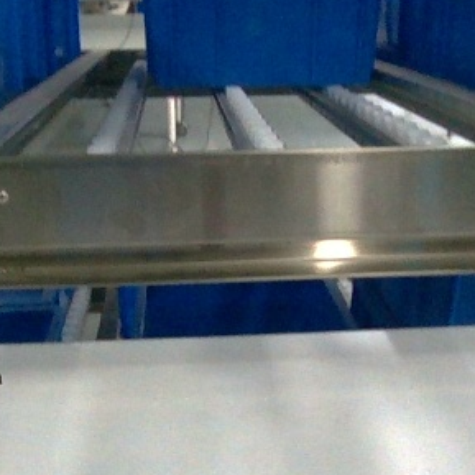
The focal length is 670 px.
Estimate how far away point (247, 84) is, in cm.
95.3
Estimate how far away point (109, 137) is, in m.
0.634
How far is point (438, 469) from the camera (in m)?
0.443
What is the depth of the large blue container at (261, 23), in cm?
93.9
